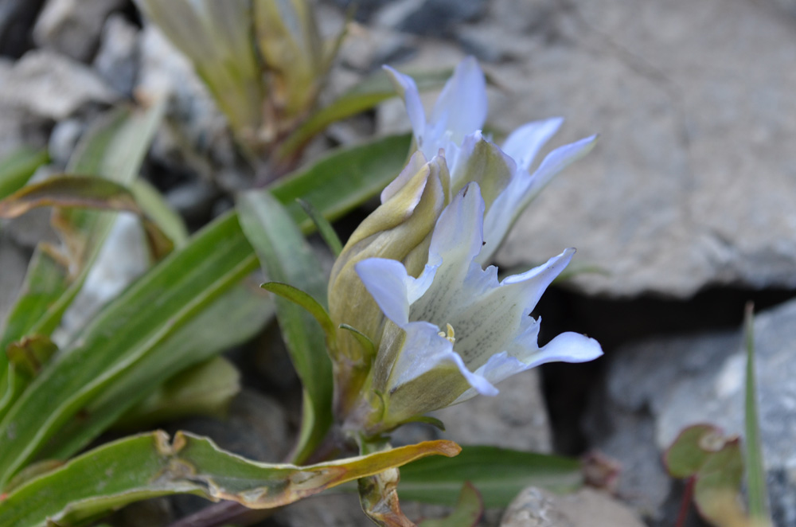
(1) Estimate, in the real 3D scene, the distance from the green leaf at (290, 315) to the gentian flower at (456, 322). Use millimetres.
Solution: 44 mm
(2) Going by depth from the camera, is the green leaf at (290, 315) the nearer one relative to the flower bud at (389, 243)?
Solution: no
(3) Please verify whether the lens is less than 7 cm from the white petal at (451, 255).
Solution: no
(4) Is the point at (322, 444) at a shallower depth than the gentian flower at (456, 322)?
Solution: no
